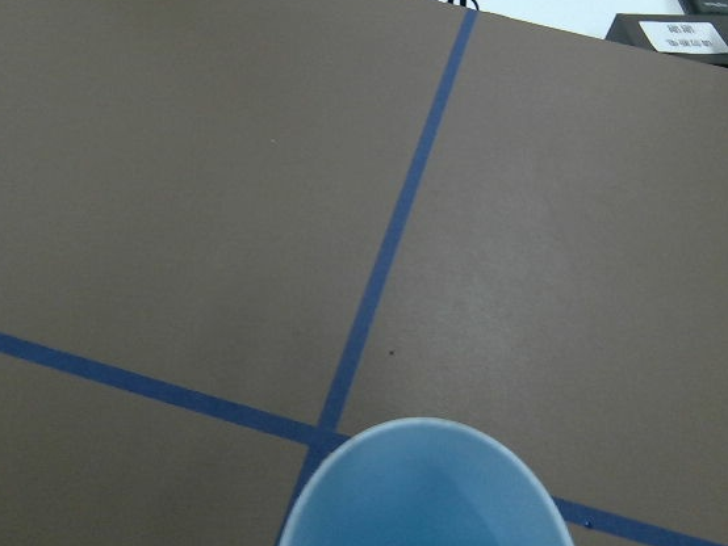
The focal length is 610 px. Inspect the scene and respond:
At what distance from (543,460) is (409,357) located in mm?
86

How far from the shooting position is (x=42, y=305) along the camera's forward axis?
334 millimetres

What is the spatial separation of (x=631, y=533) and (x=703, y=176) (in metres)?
0.263

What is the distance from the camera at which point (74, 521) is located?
0.276 m

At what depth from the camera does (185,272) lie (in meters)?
0.353

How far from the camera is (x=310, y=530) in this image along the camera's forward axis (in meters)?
0.162

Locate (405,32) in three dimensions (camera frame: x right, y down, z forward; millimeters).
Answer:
(34, -198, 494)

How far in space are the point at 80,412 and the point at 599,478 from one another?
0.858 ft

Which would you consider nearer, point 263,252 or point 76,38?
point 263,252

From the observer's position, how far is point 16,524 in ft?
0.897

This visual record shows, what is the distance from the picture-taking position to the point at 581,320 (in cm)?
35.6

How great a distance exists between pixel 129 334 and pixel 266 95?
0.205 meters

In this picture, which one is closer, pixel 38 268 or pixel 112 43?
pixel 38 268

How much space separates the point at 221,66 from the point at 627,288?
326 millimetres

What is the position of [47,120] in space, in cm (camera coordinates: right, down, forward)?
(-21.5, -10.4, 41.0)

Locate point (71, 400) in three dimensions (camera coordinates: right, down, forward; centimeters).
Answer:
(-14.7, 6.5, 30.6)

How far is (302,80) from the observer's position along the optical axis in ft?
1.484

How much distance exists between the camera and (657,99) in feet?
1.551

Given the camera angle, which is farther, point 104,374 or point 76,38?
point 76,38

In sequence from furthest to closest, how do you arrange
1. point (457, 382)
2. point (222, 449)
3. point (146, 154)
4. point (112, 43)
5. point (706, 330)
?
1. point (112, 43)
2. point (146, 154)
3. point (706, 330)
4. point (457, 382)
5. point (222, 449)

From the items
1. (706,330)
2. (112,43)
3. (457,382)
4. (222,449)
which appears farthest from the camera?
(112,43)

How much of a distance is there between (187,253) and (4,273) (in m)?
0.101

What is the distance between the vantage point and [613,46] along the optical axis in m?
0.507
